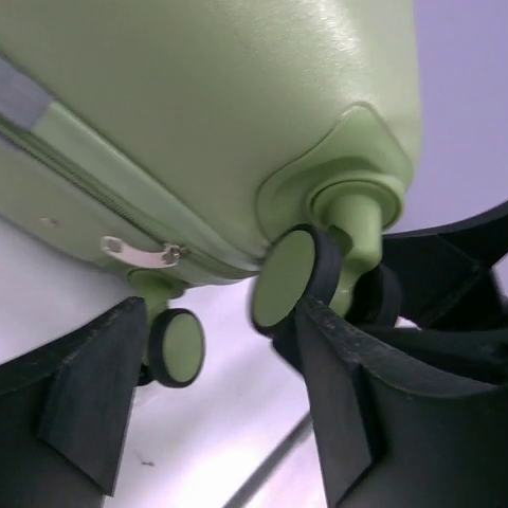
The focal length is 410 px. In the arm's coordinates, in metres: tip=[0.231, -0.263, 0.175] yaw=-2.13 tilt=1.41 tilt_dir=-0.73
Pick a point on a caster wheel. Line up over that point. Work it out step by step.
Caster wheel: pixel (176, 346)
Where the gripper would land: (37, 366)
Gap right in the picture ~ 0.058 m
Gap up in the picture ~ 0.011 m
Picture right, in the arm's axes = (cos(yaw), sin(yaw)) = (cos(-2.13), sin(-2.13)) = (-0.531, -0.848)
Picture up, in the arm's axes = (-sin(yaw), cos(yaw)) = (0.848, -0.531)
Move = gap right * picture right + gap up * picture up = 0.058 * (-0.531, -0.848) + 0.011 * (0.848, -0.531) = (-0.021, -0.055) m
New position = tip + move = (0.231, -0.263) + (-0.021, -0.055) = (0.210, -0.318) m
Distance to move = sqrt((-0.021)**2 + (-0.055)**2) = 0.059 m
Already lined up (within 0.02 m)? 0.059 >= 0.02, so no
